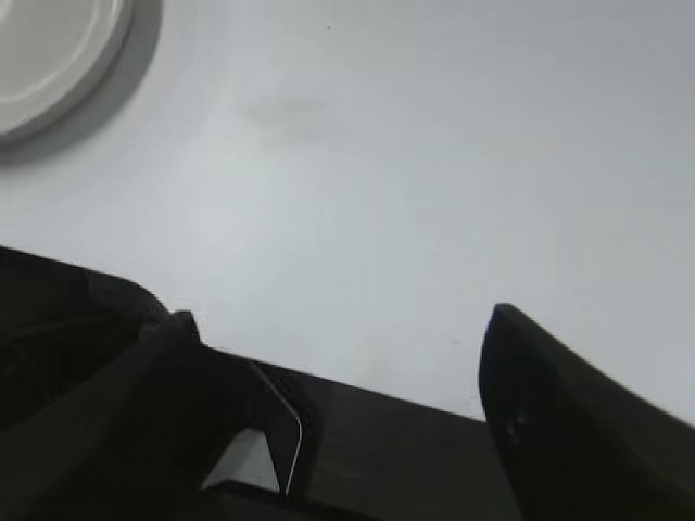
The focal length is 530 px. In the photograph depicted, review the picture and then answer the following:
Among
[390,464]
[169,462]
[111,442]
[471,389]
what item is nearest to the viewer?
[111,442]

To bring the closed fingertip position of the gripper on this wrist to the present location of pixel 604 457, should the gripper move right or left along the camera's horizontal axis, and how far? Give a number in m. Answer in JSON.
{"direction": "right", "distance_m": 0.036}

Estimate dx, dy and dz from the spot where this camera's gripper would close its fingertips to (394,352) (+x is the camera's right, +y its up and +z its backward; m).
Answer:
(0.026, -0.035, -0.169)

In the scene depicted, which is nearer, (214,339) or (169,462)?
(169,462)

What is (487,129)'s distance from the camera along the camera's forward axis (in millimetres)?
306

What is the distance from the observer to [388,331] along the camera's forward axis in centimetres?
29.2

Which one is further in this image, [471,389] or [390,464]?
[390,464]

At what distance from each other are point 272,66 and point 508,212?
6.28 inches

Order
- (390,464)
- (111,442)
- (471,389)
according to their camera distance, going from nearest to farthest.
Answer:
1. (111,442)
2. (471,389)
3. (390,464)

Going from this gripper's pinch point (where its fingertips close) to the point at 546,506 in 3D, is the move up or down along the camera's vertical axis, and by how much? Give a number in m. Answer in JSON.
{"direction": "down", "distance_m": 0.020}

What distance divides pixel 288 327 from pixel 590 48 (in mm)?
236

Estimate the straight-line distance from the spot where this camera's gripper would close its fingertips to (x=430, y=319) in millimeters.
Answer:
179

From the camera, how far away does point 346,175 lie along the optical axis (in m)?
0.30

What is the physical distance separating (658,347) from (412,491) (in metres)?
0.80

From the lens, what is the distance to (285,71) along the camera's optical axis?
1.016ft

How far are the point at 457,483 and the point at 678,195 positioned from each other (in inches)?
32.23

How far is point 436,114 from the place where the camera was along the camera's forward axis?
1.008ft

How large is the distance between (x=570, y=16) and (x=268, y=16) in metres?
0.18

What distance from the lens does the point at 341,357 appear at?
0.29 meters

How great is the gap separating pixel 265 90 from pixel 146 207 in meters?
0.10

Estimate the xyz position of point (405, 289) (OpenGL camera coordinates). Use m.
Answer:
(0.031, -0.027, -0.295)

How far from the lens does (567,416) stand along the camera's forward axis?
84 mm

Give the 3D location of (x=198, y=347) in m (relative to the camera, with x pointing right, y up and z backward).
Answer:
(-0.033, -0.023, -0.116)

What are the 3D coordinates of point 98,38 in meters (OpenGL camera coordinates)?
(-0.134, 0.108, -0.286)

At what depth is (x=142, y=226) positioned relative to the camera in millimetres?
298

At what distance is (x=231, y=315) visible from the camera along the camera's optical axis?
29.2cm

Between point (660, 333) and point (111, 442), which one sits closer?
point (111, 442)
